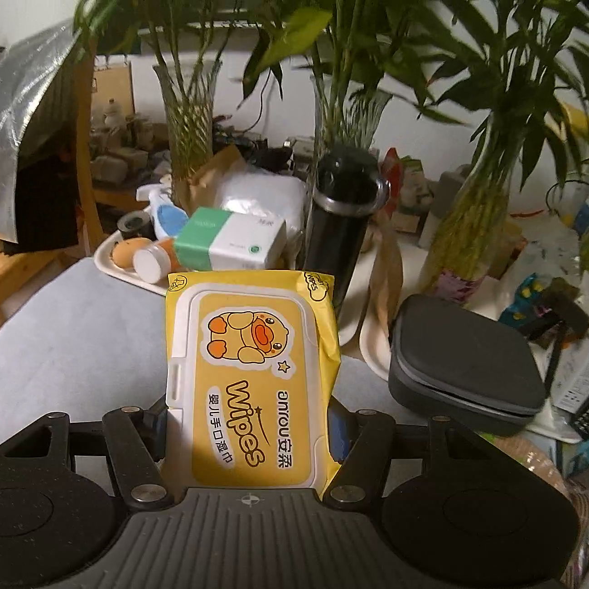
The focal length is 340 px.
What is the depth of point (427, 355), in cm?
33.0
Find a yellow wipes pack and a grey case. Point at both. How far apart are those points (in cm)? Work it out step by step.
Yellow wipes pack: at (254, 372), depth ≈ 11.8 cm
Grey case: at (467, 367), depth ≈ 31.5 cm
Gap in the image plane ≈ 23.9 cm
Depth gap = 31.5 - 11.8 = 19.7 cm
Total distance = √(gap in the image plane² + depth gap²) = √(23.9² + 19.7²) = 31.0 cm
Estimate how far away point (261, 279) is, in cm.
14.2
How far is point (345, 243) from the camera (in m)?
0.333
